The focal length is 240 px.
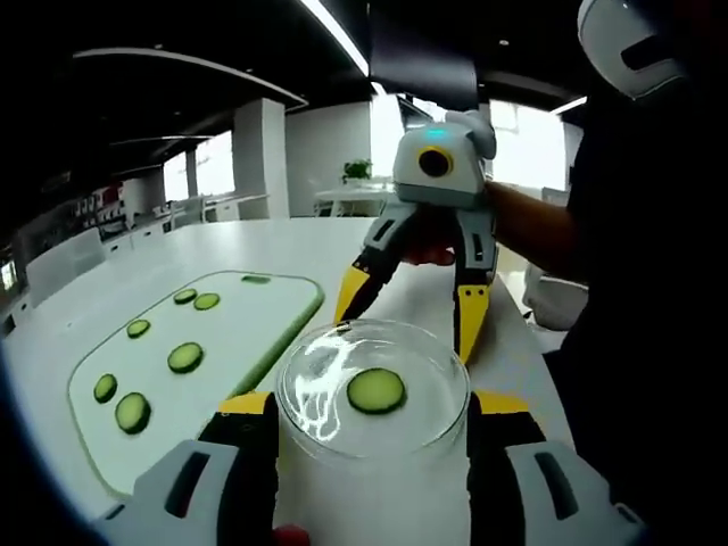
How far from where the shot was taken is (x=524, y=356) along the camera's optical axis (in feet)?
0.486

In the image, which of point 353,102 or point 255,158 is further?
point 353,102

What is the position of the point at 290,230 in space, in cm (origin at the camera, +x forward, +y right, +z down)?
(56.4, -19.9, -11.5)

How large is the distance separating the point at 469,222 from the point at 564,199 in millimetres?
1373

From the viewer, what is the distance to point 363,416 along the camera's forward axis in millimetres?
107

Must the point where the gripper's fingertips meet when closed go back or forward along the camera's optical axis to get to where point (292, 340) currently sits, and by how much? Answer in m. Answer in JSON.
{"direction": "forward", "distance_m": 0.055}

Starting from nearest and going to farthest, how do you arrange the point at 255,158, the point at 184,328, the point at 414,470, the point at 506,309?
the point at 414,470, the point at 184,328, the point at 506,309, the point at 255,158

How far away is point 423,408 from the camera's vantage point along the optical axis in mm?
110

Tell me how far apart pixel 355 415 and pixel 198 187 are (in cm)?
651.7

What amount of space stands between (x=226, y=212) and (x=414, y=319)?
3.102 m

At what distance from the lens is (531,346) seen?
0.517 feet

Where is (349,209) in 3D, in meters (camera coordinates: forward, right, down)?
(2.398, -0.222, -0.689)

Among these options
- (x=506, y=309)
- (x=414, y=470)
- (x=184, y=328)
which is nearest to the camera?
(x=414, y=470)

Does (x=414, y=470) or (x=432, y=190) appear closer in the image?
(x=414, y=470)

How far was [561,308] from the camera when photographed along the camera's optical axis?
0.809 meters

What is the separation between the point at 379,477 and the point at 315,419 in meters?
0.043

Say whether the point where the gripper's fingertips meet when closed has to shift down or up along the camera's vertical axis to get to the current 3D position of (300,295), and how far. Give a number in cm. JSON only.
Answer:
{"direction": "up", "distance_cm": 3.2}

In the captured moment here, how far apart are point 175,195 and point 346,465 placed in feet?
21.912

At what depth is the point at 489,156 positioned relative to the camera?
162 millimetres

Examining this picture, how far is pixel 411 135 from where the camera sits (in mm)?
157

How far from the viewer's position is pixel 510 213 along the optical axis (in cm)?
23.7

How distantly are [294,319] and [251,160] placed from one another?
4298 mm

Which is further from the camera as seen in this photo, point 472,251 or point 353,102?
point 353,102

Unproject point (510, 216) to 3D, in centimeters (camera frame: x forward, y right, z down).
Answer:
(23.8, 15.9, -6.9)

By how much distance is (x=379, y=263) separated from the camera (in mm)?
188

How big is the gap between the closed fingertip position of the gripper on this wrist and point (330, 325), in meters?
0.046

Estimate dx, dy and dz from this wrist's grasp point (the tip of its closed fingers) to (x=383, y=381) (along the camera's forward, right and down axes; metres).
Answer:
(0.003, 0.010, 0.009)
